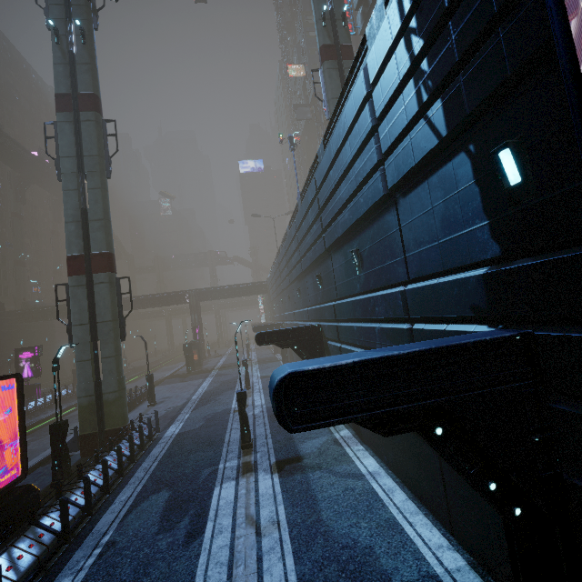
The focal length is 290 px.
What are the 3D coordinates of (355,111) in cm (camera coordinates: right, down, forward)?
(188, -527, 854)

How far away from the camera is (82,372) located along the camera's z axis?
48.1 ft

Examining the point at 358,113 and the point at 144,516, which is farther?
the point at 144,516

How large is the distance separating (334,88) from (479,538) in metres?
21.5

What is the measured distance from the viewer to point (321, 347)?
51.5ft

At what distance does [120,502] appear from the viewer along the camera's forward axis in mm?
10086

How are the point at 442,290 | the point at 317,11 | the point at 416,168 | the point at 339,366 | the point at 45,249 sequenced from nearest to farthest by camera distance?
1. the point at 339,366
2. the point at 442,290
3. the point at 416,168
4. the point at 317,11
5. the point at 45,249

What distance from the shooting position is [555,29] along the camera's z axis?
293cm

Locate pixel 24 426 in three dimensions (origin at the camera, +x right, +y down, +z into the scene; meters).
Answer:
(-9.52, 4.81, 10.38)

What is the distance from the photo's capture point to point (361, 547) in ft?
22.4

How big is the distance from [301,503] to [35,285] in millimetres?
82004

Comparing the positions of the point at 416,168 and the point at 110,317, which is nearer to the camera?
the point at 416,168

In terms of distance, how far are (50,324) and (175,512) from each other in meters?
59.0

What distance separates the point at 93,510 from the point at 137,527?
7.91 ft

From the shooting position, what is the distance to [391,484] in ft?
29.7

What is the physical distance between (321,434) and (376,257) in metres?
8.99

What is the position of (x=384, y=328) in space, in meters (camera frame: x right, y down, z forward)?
(2.69, 1.09, 8.41)

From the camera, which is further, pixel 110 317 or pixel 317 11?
pixel 317 11

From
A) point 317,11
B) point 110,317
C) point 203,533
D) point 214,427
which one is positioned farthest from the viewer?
point 317,11

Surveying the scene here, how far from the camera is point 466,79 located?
454cm

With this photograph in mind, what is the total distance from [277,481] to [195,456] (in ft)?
15.9

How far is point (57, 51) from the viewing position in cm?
1609

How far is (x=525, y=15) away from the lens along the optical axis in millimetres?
3578
